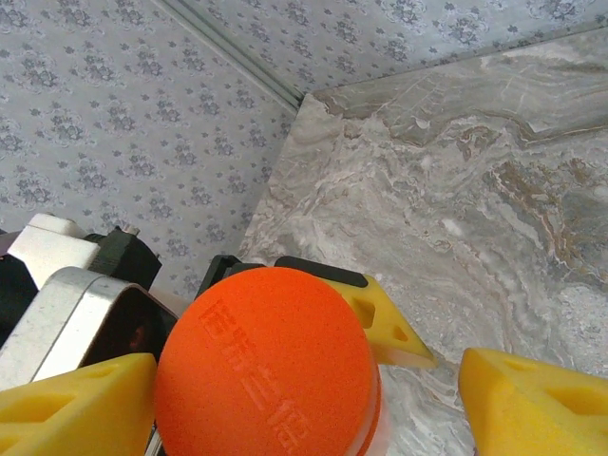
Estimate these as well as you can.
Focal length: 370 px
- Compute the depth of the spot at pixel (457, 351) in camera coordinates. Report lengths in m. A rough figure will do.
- 0.39 metres
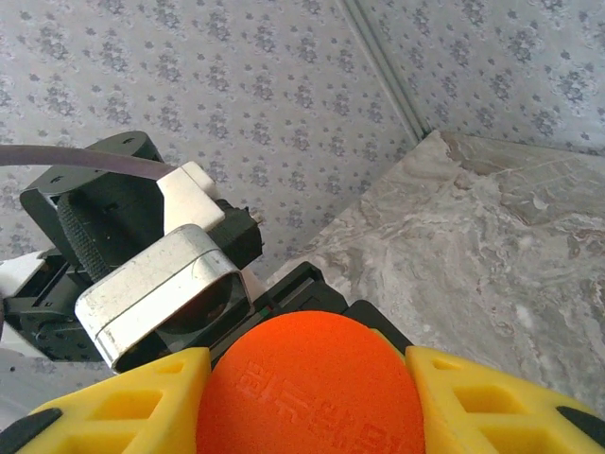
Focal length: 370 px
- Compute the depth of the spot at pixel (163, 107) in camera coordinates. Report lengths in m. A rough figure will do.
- 0.67 metres
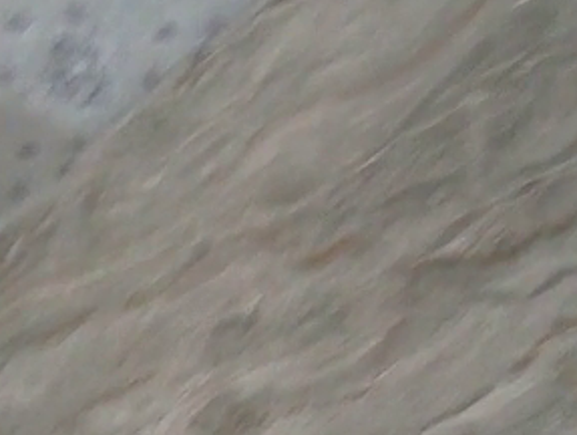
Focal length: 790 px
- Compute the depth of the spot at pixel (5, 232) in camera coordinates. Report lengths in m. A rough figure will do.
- 0.50 metres
